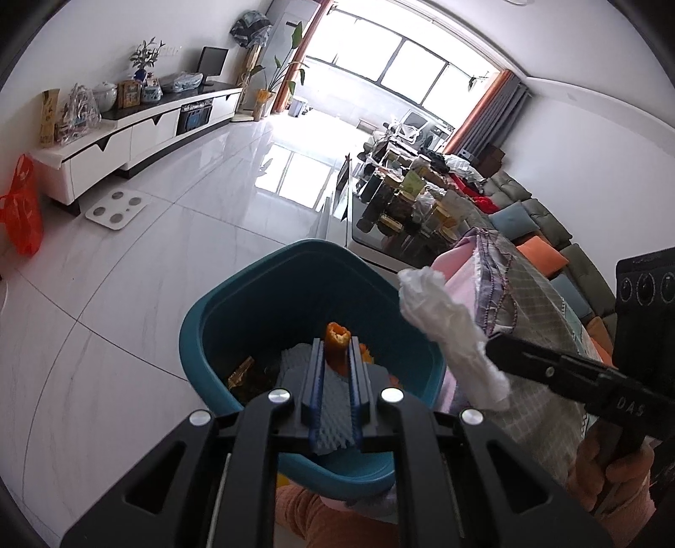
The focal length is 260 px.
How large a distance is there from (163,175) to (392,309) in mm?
1571

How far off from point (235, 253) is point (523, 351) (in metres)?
1.124

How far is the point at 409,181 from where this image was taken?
1.107 metres

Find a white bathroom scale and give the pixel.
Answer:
(117,209)

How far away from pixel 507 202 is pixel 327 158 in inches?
72.56

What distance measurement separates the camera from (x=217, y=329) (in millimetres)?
196

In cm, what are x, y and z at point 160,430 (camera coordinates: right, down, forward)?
(-49.8, 41.7, 49.8)

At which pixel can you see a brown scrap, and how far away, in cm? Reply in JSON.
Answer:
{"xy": [241, 370], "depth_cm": 32.4}

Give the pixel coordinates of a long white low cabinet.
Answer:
[127,139]

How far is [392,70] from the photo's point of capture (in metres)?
3.295

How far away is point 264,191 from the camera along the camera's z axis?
1.502 metres

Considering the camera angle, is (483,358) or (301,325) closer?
(483,358)

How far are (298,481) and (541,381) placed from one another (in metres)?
0.145

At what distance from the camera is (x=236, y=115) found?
214.3 cm

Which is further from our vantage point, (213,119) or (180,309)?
(213,119)

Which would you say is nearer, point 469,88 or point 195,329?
point 195,329

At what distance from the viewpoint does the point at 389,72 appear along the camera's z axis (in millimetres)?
3321

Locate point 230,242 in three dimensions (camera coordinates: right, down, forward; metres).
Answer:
(-0.501, -0.170, 1.097)

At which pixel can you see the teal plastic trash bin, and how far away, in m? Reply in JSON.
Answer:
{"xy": [220, 304], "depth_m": 0.182}

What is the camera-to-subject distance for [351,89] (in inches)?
137.98

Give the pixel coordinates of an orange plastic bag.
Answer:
(23,211)

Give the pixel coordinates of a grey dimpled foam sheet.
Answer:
(295, 358)

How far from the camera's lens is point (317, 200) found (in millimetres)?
1695
